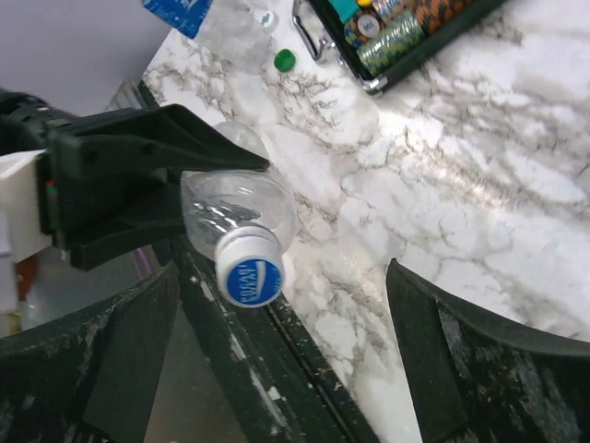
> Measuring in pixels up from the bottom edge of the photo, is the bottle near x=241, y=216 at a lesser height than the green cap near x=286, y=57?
Yes.
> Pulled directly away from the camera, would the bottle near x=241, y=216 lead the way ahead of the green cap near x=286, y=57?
No.
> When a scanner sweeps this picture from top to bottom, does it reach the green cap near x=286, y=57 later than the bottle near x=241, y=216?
No.
